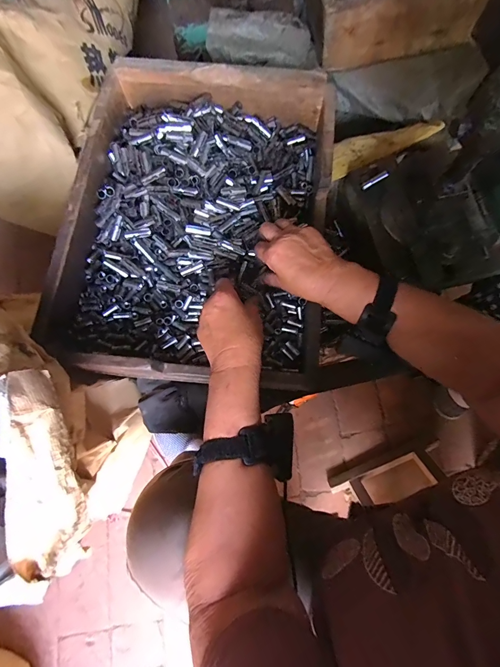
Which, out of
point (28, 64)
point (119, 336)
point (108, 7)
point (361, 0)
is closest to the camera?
point (119, 336)

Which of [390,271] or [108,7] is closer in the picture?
[390,271]

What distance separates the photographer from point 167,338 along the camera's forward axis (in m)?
0.457

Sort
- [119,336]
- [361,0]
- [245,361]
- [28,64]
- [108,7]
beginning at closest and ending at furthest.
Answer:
[245,361]
[119,336]
[361,0]
[28,64]
[108,7]

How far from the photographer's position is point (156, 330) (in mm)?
458

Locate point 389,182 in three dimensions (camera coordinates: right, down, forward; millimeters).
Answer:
(206, -222, 478)

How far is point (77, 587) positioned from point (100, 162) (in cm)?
86.0

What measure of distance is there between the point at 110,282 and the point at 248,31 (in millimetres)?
479

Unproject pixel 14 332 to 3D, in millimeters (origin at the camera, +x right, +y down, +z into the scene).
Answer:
(-243, -1, 335)

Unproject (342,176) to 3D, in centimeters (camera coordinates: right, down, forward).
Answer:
(16.0, -27.1, 56.1)

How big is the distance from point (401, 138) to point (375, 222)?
198 millimetres

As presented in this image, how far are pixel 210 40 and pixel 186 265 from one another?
1.263 ft

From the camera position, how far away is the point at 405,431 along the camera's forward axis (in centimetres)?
79.5

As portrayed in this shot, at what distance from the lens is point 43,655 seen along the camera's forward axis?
0.679 m

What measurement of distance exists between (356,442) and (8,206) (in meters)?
0.942

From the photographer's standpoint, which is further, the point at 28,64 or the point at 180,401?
the point at 28,64

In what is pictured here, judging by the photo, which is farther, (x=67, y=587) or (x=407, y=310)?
(x=67, y=587)

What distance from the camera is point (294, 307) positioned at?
1.567ft

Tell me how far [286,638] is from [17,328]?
1.263ft

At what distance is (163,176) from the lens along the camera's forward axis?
18.33 inches

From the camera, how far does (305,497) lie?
0.766 metres

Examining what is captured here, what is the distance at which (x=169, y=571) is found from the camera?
31.6 centimetres

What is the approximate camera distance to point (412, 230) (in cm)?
46.2
